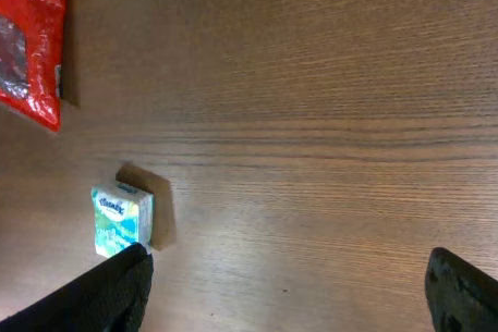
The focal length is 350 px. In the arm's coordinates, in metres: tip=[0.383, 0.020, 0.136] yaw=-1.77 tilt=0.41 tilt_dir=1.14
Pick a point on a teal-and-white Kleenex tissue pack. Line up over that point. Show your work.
Teal-and-white Kleenex tissue pack: pixel (123, 203)
Where the gripper would land: (378, 121)
Offset right in the picture: about -0.209 m
Offset up in the picture: about -0.094 m
Picture right, in the arm's axes = (cos(yaw), sin(yaw)) = (cos(-1.77), sin(-1.77)) = (-0.198, -0.980)
Picture up, in the arm's axes = (-sin(yaw), cos(yaw)) = (0.980, -0.198)
Move = offset right * picture right + offset up * picture up = -0.209 * (-0.198, -0.980) + (-0.094) * (0.980, -0.198) = (-0.051, 0.223) m
Target = tip + move = (0.383, 0.020) + (-0.051, 0.223) = (0.332, 0.243) m
Distance to move = sqrt((-0.051)^2 + 0.223^2) = 0.229 m
Lined up before the move (within 0.02 m)? 0.229 >= 0.02, so no
